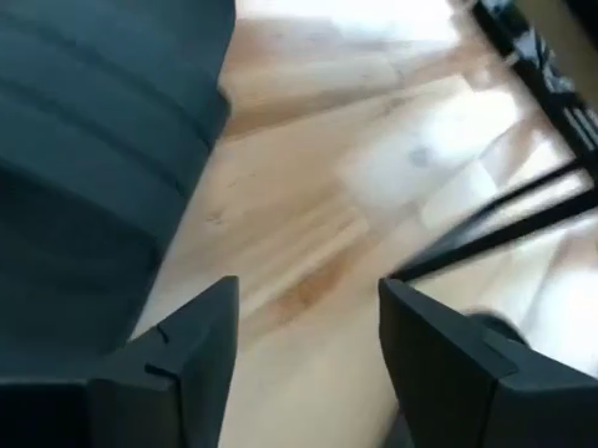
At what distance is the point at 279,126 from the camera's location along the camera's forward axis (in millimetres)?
267

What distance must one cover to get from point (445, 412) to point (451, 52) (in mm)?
549

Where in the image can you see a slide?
(51, 174)

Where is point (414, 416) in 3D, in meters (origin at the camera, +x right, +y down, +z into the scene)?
(0.024, 0.040, 0.085)

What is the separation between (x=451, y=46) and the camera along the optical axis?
54.0cm

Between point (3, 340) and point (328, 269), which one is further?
point (328, 269)

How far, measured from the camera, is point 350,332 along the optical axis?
231mm

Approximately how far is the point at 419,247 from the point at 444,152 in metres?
0.14

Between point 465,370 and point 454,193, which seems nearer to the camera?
point 465,370

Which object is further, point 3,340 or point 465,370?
point 3,340

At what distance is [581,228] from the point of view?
21.07 inches

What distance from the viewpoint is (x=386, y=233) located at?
0.29m

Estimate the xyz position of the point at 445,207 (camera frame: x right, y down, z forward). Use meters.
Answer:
(0.126, -0.014, 0.355)

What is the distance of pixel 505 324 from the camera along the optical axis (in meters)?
0.32

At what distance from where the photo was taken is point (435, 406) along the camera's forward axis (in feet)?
0.25

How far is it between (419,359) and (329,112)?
25.3 centimetres

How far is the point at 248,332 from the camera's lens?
0.19m

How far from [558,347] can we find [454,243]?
0.15 m
